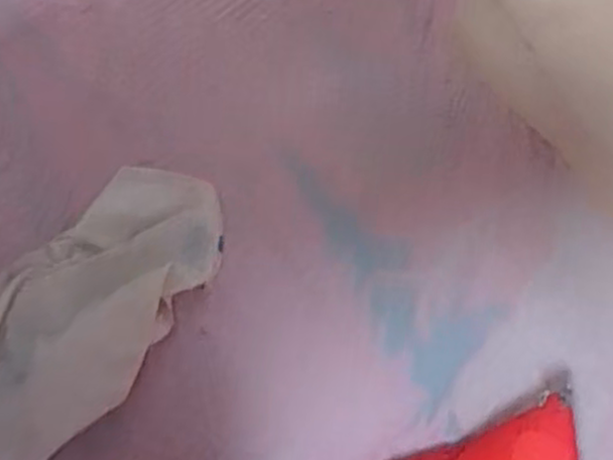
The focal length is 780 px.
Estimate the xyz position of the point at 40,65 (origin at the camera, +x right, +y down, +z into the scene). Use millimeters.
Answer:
(-247, -156, 753)

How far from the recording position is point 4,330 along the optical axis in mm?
650

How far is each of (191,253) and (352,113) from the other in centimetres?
19.1

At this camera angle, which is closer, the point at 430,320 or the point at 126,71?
the point at 430,320

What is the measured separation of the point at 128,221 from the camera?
68.0 centimetres

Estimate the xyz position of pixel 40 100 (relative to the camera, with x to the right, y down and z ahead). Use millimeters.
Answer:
(-243, -121, 746)

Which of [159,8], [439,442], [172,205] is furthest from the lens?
[159,8]

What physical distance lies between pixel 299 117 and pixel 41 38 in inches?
10.22

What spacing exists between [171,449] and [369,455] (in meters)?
0.15

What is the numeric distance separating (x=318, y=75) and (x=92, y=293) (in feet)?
0.89

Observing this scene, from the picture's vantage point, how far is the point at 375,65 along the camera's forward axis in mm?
704

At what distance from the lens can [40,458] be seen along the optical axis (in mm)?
623

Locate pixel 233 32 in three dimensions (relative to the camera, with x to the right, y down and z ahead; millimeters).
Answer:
(-68, -187, 734)

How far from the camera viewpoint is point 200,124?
2.384 feet

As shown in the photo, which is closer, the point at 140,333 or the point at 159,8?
the point at 140,333

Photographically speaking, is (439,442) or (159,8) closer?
(439,442)

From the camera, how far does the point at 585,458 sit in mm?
594

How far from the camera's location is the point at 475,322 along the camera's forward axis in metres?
0.63

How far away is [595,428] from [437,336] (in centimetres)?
14.3

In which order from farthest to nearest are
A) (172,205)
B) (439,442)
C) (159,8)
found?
(159,8) → (172,205) → (439,442)

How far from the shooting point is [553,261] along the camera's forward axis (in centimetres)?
62.4

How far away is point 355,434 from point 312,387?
0.168 feet

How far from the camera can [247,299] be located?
2.204ft
